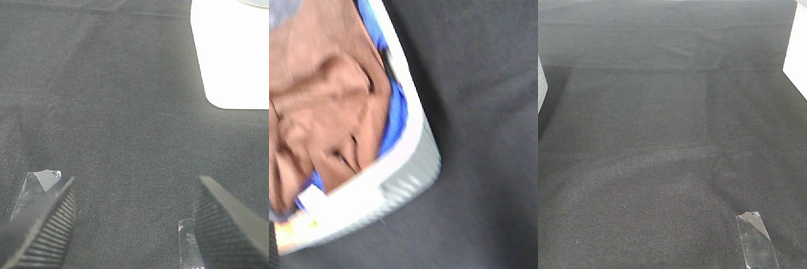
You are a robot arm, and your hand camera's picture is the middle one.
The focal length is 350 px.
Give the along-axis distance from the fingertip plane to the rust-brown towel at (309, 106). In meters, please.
0.318
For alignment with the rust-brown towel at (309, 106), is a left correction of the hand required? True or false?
True.
